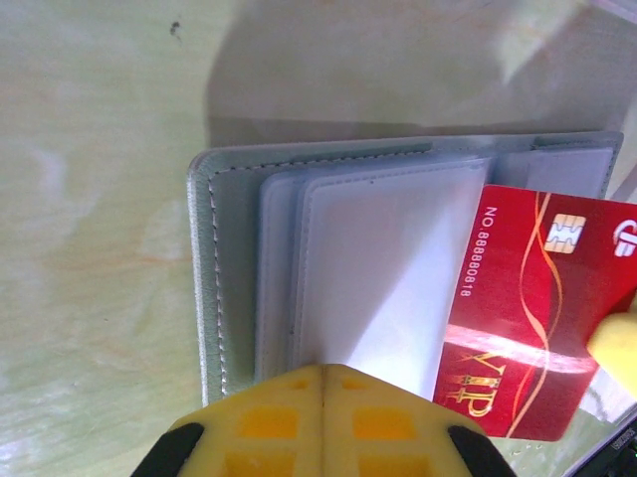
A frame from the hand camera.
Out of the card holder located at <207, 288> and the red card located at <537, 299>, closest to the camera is the card holder.
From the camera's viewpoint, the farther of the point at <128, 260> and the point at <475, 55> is the point at <475, 55>.
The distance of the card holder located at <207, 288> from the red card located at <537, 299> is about 9.2 centimetres.
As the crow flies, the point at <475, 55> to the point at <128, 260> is 9.1 centimetres.
